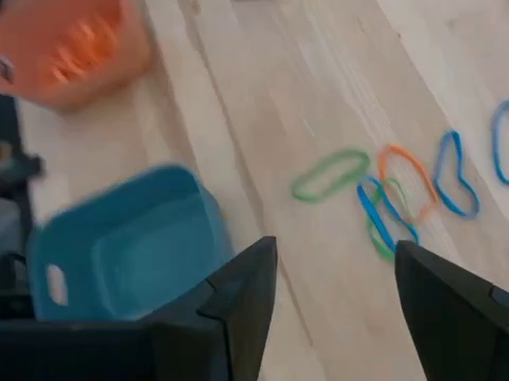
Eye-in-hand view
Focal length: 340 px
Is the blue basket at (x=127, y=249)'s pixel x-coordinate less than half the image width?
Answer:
yes
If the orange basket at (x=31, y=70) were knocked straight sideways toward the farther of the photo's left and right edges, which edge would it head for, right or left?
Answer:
right
